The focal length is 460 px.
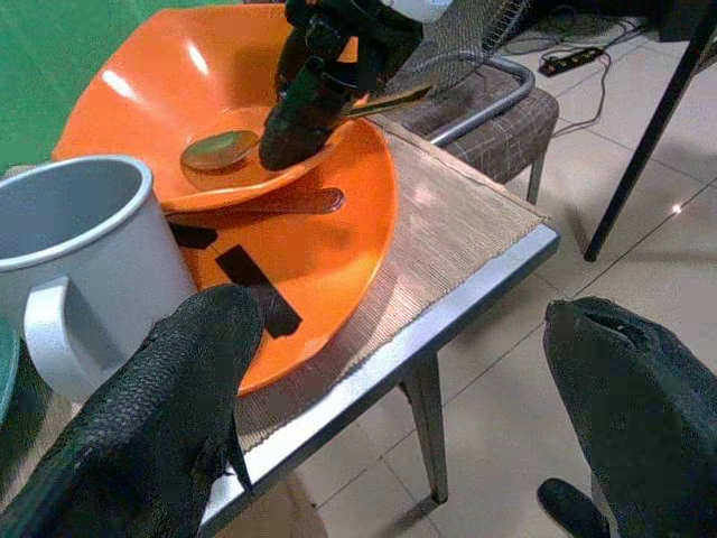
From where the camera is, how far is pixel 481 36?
77.5cm

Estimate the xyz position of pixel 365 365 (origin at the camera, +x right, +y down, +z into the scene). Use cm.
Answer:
(0.2, 4.6, 22.4)

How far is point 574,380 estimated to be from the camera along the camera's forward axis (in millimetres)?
90

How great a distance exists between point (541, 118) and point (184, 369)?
834 millimetres

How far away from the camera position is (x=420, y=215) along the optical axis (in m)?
0.275

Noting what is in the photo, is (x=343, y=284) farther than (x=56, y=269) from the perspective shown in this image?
Yes

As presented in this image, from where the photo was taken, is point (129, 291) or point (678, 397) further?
point (129, 291)

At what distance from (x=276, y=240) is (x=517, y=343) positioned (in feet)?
2.442

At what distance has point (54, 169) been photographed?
0.206 metres

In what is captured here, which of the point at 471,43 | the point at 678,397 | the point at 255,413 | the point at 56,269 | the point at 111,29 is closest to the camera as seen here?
the point at 678,397

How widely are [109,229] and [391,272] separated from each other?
139 millimetres

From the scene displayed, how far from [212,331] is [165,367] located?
12 mm

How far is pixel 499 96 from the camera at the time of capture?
0.750 metres

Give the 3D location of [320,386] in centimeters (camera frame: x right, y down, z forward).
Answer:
(-1.9, 5.5, 22.0)

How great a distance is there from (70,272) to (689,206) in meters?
1.219

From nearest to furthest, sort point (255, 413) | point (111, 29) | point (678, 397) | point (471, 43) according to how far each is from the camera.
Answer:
1. point (678, 397)
2. point (255, 413)
3. point (111, 29)
4. point (471, 43)

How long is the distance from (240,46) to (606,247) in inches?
36.67

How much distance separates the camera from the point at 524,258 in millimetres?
248

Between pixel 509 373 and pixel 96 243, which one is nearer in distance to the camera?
pixel 96 243

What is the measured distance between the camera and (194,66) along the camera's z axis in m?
0.328

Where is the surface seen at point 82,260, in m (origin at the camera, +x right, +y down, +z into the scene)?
(-0.104, -0.004, 0.170)

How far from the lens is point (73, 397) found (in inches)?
6.69

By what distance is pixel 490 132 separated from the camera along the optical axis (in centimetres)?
73.9
